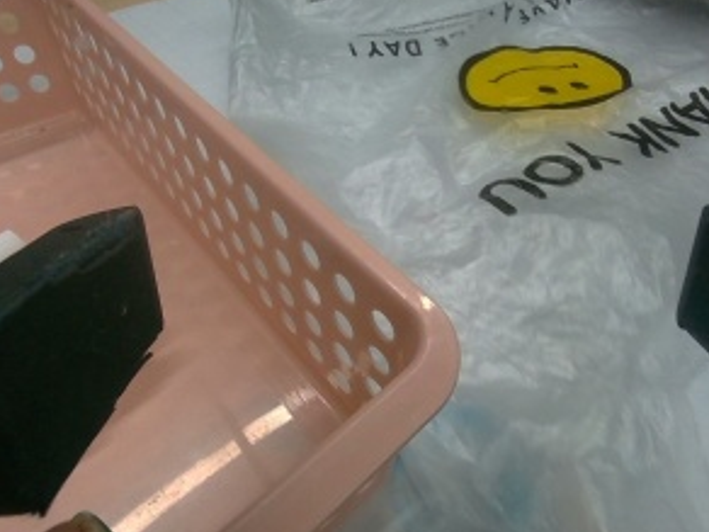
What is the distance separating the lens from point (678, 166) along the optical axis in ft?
0.895

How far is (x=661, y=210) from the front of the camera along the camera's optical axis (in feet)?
0.828

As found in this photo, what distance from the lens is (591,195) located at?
0.259 metres

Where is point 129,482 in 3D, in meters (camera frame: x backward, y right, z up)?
(-0.173, -0.071, -0.069)

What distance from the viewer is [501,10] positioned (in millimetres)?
388

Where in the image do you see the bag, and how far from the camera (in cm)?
[559, 270], 22.9 cm

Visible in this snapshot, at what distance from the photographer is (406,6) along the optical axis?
0.389 m

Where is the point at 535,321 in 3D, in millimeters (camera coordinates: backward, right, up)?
(-212, 74, -23)

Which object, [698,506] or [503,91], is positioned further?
[503,91]

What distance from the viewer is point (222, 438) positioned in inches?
7.17

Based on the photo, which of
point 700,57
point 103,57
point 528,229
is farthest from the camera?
point 700,57

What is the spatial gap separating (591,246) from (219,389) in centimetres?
17.3

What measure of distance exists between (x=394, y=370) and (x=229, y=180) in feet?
0.265

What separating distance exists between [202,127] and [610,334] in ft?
0.563

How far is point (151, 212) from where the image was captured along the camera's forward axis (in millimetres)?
250

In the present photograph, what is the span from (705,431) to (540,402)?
0.059 m

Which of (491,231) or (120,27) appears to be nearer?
(120,27)

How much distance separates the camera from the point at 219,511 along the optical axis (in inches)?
6.58
